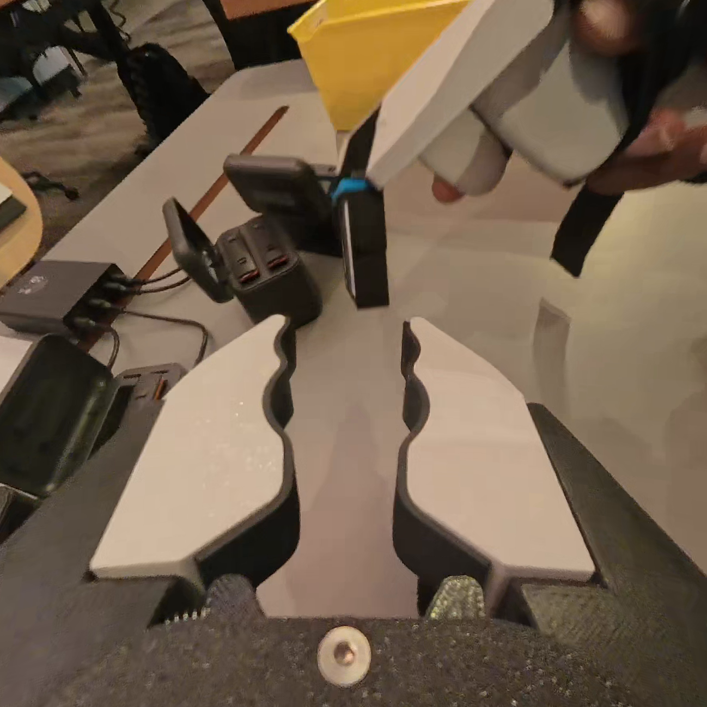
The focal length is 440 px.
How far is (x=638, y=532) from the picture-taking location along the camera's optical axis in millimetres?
68

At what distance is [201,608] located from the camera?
6.5 cm

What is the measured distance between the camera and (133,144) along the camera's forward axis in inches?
103.99

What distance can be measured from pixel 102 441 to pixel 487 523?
0.225 m

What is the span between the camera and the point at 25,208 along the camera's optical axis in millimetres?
288

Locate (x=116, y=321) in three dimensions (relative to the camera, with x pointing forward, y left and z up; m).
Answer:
(0.371, 0.200, 0.027)

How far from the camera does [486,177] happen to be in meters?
0.180

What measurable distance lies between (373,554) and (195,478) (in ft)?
0.501

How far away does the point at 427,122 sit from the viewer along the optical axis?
0.109 metres

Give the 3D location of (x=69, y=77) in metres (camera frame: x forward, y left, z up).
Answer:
(3.968, 2.565, 2.496)

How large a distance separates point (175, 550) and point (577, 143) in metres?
0.137

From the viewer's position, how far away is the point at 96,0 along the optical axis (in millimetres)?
1598

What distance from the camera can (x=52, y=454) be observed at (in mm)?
222

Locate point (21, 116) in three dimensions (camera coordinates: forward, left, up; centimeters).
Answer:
(375.1, 284.1, 202.5)

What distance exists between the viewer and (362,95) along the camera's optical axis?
432 millimetres

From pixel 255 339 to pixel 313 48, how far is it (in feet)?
1.343

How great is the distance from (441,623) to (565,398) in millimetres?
201

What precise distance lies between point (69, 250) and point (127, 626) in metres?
0.525
